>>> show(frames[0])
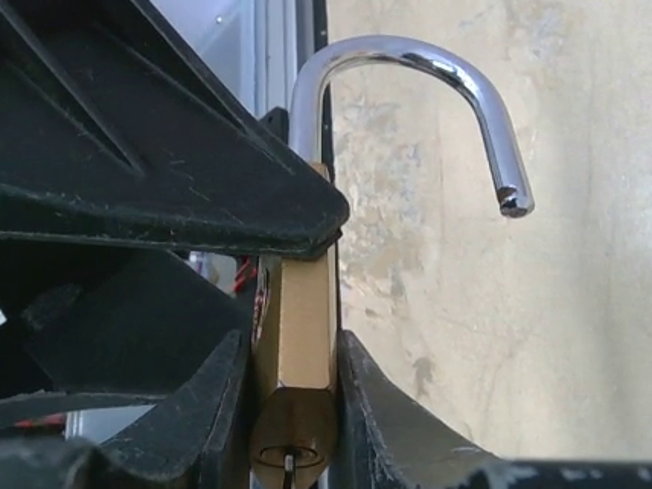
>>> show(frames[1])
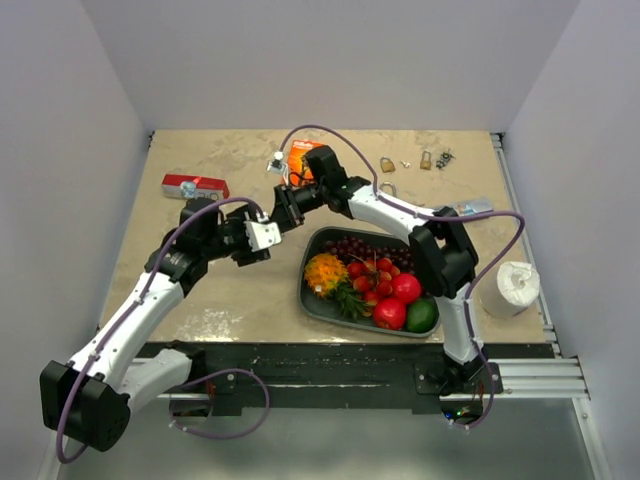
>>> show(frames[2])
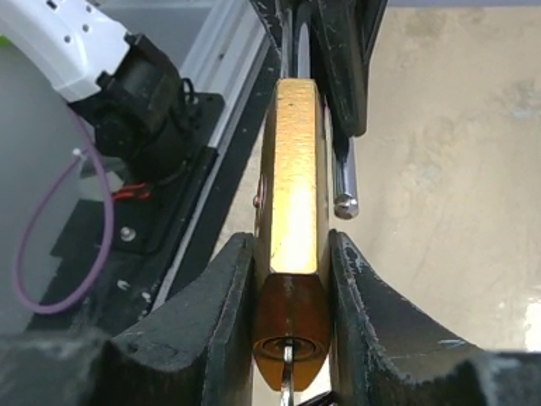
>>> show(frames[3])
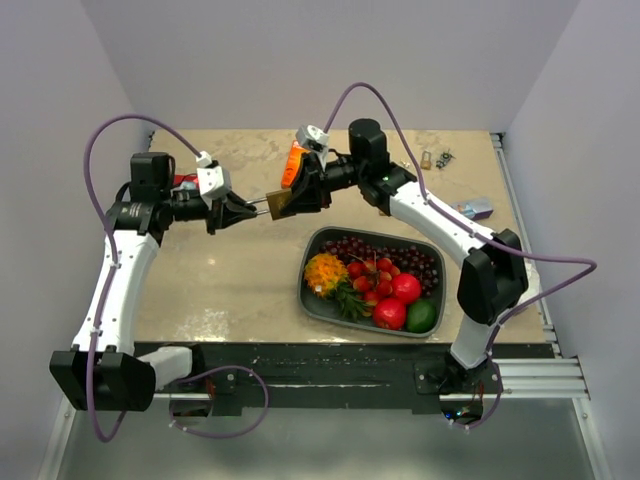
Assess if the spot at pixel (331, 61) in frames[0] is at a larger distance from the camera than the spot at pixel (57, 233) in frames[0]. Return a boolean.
true
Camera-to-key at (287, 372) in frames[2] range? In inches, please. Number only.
4.3
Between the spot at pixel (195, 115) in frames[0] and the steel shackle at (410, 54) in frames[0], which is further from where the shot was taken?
steel shackle at (410, 54) in frames[0]
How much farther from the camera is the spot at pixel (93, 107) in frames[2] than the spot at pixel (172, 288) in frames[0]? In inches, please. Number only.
11.0
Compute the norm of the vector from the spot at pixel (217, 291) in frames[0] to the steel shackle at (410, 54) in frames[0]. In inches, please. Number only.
3.5
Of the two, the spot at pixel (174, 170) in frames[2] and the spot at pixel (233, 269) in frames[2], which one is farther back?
spot at pixel (174, 170) in frames[2]
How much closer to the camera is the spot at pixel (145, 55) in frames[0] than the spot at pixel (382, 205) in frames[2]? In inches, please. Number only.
14.3
